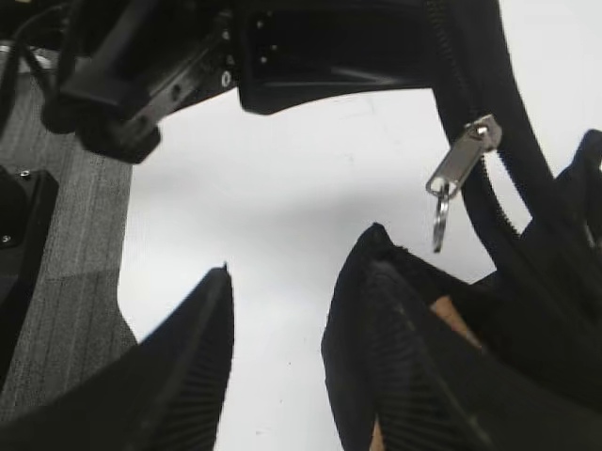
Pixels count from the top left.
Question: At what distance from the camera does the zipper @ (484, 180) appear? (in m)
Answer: Close to 0.134 meters.

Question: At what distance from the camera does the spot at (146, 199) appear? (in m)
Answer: Close to 0.412 meters.

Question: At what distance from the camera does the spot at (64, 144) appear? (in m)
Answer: Close to 1.466 meters.

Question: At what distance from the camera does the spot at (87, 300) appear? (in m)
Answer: Close to 1.122 meters.

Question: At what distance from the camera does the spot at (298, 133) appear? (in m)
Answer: Close to 0.427 meters.

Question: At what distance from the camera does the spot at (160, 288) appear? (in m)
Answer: Close to 0.358 meters.

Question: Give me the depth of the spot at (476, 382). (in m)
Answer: 0.070 meters from the camera.

